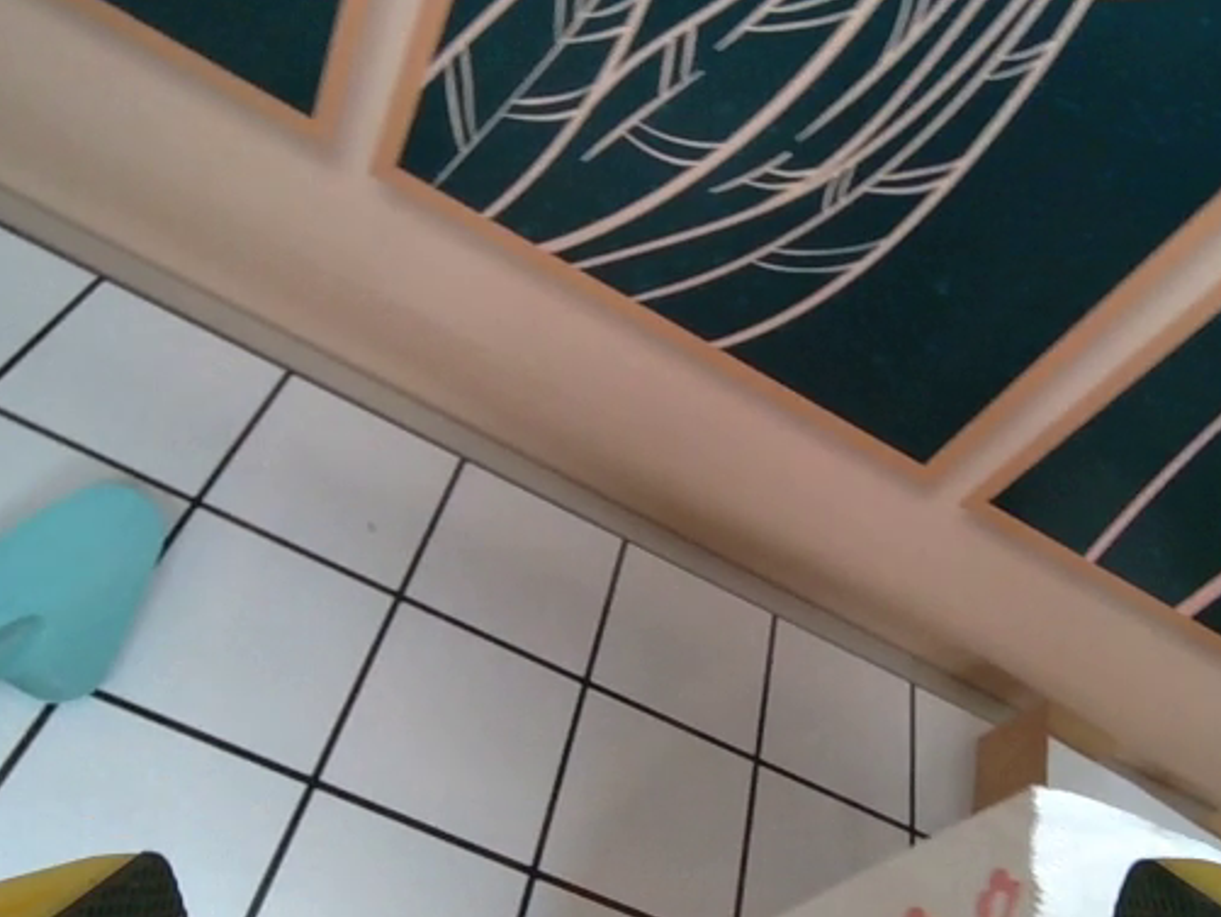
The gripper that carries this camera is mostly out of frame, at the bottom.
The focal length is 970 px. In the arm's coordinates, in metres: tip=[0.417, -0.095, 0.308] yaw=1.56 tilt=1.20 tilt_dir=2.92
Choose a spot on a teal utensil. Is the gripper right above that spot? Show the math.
Teal utensil: at (32, 602)
Spot straight below the gripper: below the image
Offset right in the image ≈ -0.111 m
Offset up in the image ≈ 0.182 m
Image right, in the arm's axes = (cos(yaw), sin(yaw)) = (cos(1.56), sin(1.56)) = (0.011, 1.000)
Image up, in the arm's axes = (-sin(yaw), cos(yaw)) = (-1.000, 0.011)
Move = offset right × image right + offset up × image up = -0.111 × (0.011, 1.000) + 0.182 × (-1.000, 0.011) = (-0.183, -0.109) m
Target = tip + move = (0.417, -0.095) + (-0.183, -0.109) = (0.234, -0.204) m
Distance to move = √((-0.183)² + (-0.109)²) = 0.213 m
Lined up (within 0.02 m)? 0.213 ≥ 0.02, so no
